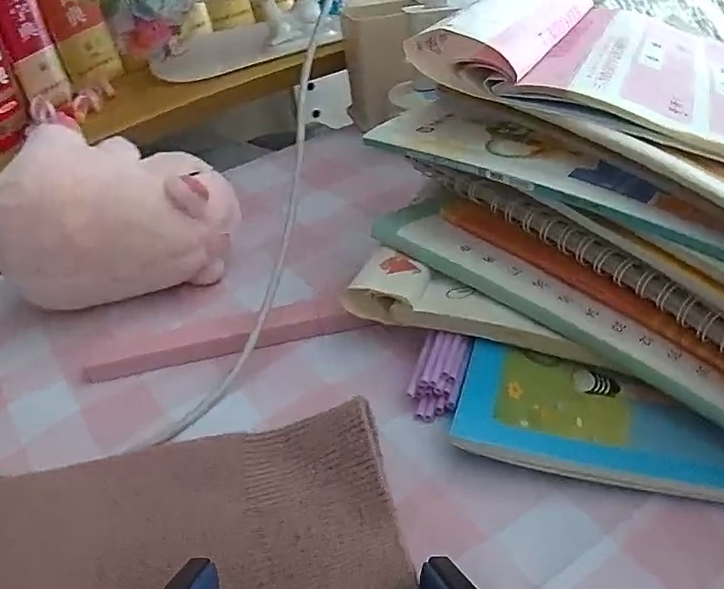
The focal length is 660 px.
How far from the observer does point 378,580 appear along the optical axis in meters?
0.154

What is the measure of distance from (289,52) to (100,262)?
22.6cm

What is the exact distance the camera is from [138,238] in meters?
0.254

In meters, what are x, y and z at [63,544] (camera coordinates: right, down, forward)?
(-0.089, 0.072, 0.173)

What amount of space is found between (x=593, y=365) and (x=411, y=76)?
225 millimetres

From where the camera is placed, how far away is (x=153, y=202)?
0.255 m

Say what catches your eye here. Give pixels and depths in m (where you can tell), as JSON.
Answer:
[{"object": "white cable", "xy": [275, 278]}, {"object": "pink strip", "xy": [229, 347], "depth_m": 0.242}, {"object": "pink plush toy", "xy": [105, 231], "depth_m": 0.249}, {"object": "pink sleeve", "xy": [68, 523], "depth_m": 0.178}]

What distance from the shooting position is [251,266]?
28.8cm

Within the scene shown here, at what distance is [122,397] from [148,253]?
0.061 meters

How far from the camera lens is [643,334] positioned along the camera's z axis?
190 millimetres

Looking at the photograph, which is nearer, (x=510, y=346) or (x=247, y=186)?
(x=510, y=346)

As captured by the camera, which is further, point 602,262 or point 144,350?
point 144,350

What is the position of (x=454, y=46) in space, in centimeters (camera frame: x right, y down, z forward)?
(3.1, -8.2, 20.8)

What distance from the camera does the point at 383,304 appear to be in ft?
0.745

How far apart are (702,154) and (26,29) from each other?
416mm

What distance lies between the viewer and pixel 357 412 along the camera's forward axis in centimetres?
19.4

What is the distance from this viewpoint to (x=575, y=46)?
233 millimetres

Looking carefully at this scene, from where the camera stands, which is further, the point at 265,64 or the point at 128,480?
the point at 265,64
